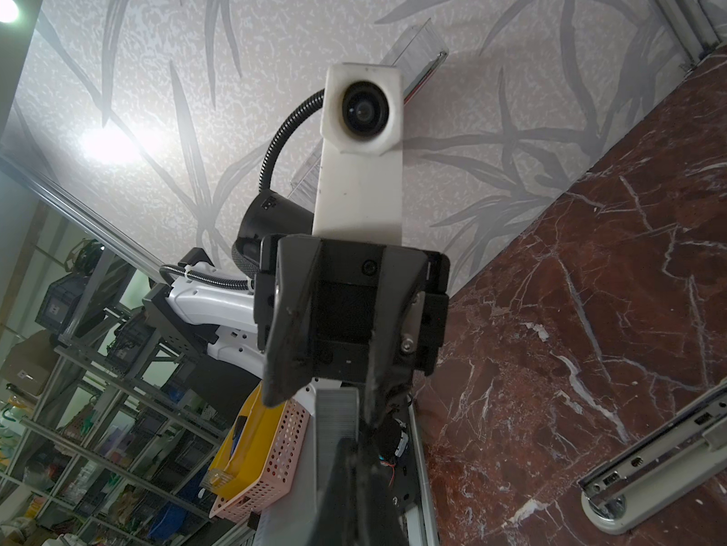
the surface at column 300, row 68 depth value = 59.3 centimeters
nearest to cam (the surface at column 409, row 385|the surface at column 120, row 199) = the surface at column 409, row 385
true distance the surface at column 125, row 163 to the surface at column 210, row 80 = 27.0 centimeters
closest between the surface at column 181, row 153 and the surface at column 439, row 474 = the surface at column 439, row 474
